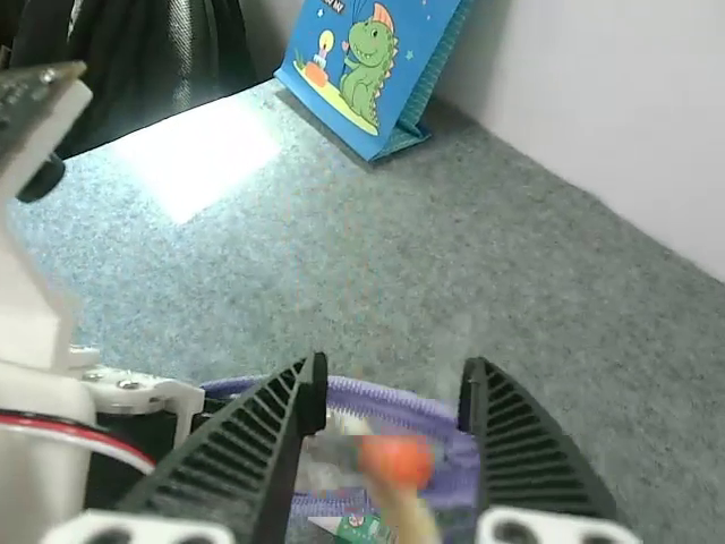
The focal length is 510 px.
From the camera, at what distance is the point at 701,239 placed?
1.435ft

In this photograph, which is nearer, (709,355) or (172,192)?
(709,355)

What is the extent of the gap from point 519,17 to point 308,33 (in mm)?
228

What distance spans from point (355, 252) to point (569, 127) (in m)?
0.239

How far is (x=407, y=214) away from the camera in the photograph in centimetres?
47.9

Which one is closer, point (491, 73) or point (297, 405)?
point (297, 405)

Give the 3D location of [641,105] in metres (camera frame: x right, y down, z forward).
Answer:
(0.222, -0.138, 0.423)

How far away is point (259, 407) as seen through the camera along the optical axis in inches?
4.15

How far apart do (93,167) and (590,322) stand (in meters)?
0.486

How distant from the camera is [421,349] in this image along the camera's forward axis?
393 mm

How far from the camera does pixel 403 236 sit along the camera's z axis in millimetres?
463

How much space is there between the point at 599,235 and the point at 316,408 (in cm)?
41.5

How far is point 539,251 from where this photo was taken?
454 mm

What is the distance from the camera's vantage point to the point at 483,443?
9.4 centimetres

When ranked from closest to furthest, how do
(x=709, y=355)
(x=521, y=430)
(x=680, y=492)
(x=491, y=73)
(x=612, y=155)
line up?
1. (x=521, y=430)
2. (x=680, y=492)
3. (x=709, y=355)
4. (x=612, y=155)
5. (x=491, y=73)

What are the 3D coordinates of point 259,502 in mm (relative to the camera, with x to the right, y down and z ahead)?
(-18, 36, 81)

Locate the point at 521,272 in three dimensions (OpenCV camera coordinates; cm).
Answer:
(12.8, 0.0, 44.0)

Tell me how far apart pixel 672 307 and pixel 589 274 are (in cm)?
6.8

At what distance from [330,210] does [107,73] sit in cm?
35.0

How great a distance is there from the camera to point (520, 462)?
0.089m

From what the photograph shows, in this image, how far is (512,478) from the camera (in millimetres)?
86

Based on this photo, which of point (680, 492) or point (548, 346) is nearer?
point (680, 492)

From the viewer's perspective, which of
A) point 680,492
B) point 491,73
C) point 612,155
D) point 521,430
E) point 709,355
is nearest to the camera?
point 521,430
